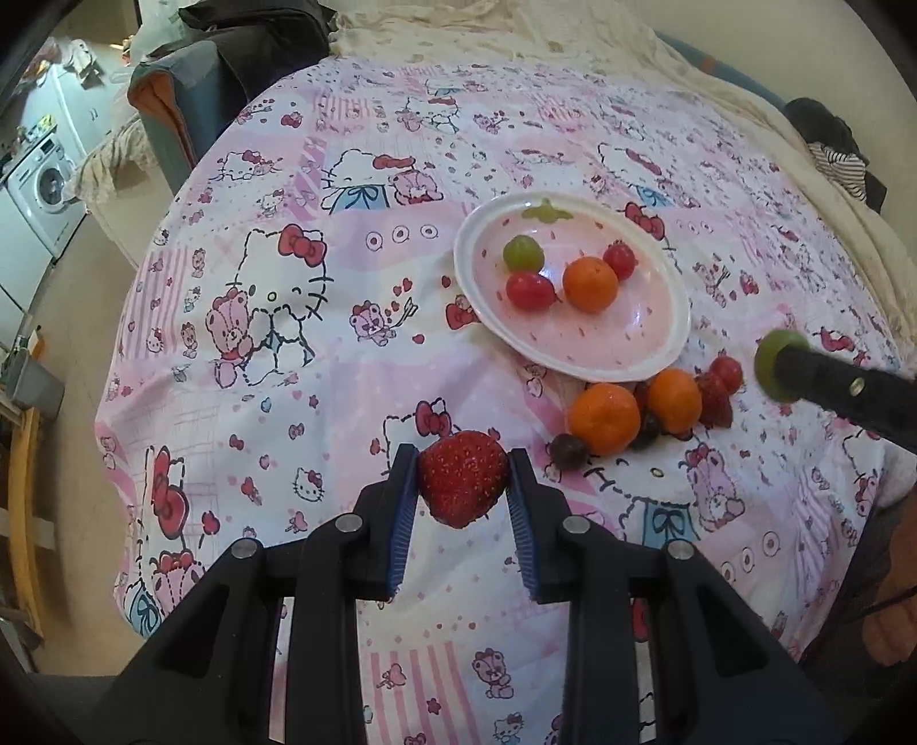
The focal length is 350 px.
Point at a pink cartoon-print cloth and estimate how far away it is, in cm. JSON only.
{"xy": [298, 342], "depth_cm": 22.2}
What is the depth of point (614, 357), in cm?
24.0
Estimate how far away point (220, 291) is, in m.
0.217
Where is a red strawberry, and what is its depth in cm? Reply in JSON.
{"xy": [463, 478], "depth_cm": 10.1}
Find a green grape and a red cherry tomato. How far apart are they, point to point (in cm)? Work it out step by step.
Green grape: pixel (522, 254), depth: about 25.8 cm
Red cherry tomato: pixel (529, 291), depth: about 24.4 cm
Gap in the image plane: about 3.3 cm
Depth gap = 25.8 - 24.4 = 1.4 cm
Distance = sqrt(gap in the image plane^2 + depth gap^2) = sqrt(3.3^2 + 1.4^2) = 3.6 cm
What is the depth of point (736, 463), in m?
0.189
